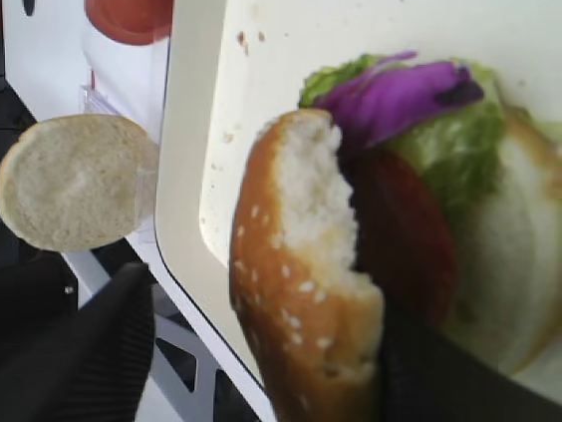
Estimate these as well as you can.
lateral and vertical gripper move to the purple cabbage strip: 3.5cm right and 4.5cm up
the purple cabbage strip forward distance from tips along the gripper's axis: 2.0cm
